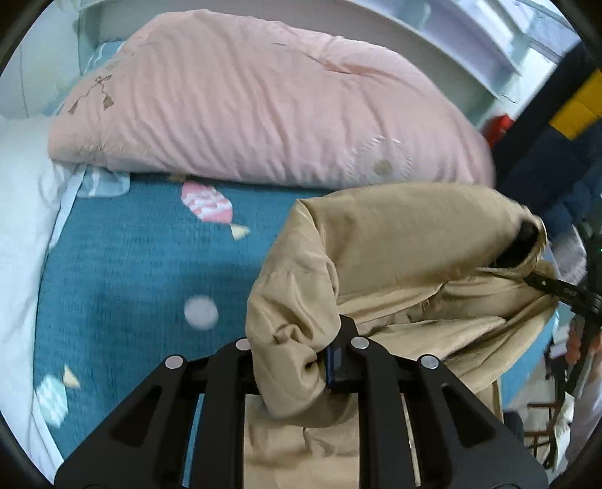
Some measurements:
Which one is closer to the lens, the spot at pixel (210, 240) or the pink duvet @ (245, 113), in this image?
Answer:
the pink duvet @ (245, 113)
What is the distance between the camera and the spot at pixel (326, 132)? Use inches.
Answer:
12.2 in
Next: the tan jacket @ (395, 256) or the teal bedspread @ (132, 282), which is closer to the camera?
Answer:
the tan jacket
